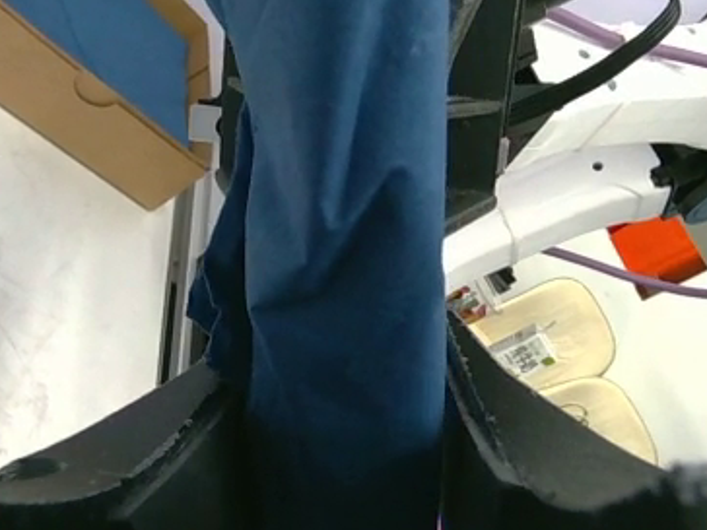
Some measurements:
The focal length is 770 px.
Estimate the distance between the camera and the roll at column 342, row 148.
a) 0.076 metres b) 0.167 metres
a
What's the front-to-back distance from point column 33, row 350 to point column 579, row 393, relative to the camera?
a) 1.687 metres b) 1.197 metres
a
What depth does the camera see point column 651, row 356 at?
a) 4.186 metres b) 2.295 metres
b
